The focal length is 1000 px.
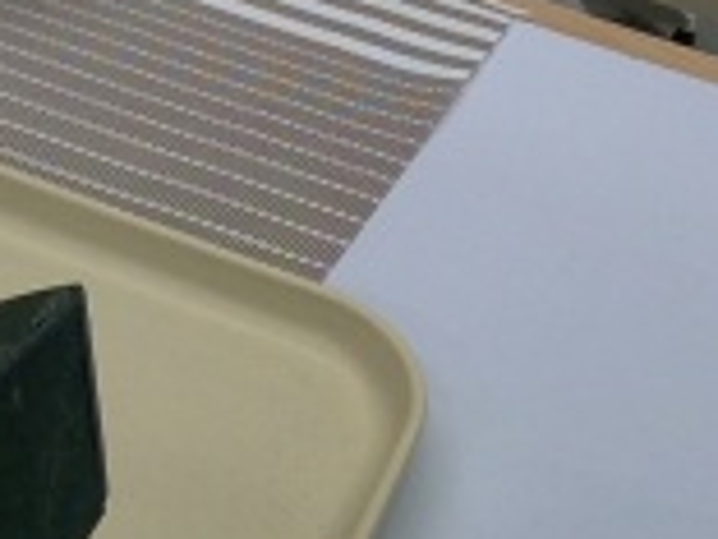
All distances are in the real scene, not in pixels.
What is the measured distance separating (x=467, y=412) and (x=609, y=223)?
0.104 metres

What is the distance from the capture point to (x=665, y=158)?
0.339 metres

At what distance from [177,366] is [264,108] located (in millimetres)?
125

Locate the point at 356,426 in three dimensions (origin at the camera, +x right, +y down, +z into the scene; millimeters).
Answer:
(0, 33, 210)

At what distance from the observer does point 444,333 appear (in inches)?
9.57

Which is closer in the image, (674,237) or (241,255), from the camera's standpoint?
(241,255)

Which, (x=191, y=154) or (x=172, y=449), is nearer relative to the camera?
(x=172, y=449)

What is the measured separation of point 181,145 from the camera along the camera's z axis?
0.293 m

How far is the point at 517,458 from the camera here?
0.214m

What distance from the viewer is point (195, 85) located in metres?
0.323

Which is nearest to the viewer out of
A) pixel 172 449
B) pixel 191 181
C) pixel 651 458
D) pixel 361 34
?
pixel 172 449

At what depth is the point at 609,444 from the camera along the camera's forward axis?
222 mm

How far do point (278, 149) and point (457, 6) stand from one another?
0.494ft

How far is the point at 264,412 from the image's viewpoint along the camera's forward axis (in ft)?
0.686

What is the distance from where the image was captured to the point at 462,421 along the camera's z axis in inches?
8.65

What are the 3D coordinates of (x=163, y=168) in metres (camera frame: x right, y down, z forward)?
(-0.053, -0.028, 0.281)

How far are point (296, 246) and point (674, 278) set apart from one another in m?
0.108

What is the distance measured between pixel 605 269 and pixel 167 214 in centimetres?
12.0

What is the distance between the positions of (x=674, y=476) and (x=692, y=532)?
0.015m

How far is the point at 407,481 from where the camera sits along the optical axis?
20.3 centimetres

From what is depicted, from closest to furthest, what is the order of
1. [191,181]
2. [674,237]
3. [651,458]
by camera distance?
[651,458], [191,181], [674,237]

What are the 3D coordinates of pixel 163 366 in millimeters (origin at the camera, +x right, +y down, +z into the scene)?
(-41, 20, 215)

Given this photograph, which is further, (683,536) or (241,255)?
(241,255)
